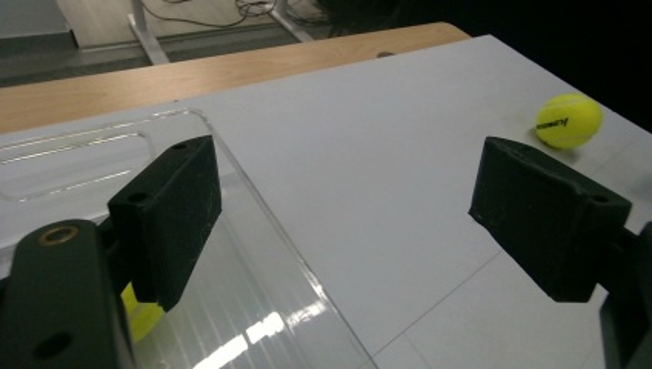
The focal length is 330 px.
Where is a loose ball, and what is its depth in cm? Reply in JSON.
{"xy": [568, 120], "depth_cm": 38.7}
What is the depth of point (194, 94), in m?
0.390
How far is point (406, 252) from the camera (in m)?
0.274
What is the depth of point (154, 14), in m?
1.787
